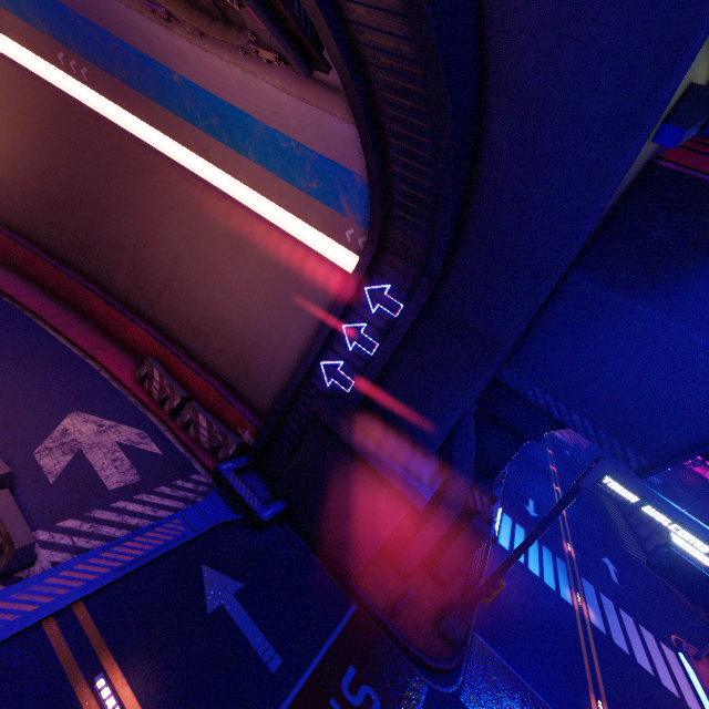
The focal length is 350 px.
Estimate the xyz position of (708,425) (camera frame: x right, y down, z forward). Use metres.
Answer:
(8.38, 1.69, 8.39)

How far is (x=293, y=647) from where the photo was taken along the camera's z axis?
8523 millimetres

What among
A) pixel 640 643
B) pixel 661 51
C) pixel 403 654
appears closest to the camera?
pixel 661 51

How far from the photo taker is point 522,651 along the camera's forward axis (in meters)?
12.4

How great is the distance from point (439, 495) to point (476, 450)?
2.49m

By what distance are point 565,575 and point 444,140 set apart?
22.2 meters

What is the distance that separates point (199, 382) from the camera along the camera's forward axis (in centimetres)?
1405

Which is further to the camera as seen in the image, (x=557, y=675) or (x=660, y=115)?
(x=557, y=675)

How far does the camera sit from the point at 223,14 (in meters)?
7.39

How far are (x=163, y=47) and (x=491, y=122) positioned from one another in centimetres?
1089

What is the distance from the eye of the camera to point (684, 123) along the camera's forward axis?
4.78 meters

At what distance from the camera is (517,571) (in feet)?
55.0

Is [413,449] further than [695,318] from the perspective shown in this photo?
Yes

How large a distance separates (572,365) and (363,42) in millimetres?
9061

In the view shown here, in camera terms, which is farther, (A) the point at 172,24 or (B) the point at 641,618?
(B) the point at 641,618

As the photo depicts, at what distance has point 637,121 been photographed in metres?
4.68

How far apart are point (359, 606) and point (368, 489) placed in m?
3.43

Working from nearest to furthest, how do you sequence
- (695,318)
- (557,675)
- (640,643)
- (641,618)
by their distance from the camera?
(695,318)
(557,675)
(640,643)
(641,618)

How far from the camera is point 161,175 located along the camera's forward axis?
14.2 meters

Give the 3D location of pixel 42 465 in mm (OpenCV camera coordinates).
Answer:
(-7986, 2851, 9078)

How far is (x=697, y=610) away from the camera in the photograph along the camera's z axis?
77.7 feet

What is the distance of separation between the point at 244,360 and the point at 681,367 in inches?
517

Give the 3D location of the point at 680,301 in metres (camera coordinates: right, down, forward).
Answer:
(6.97, -1.12, 7.58)
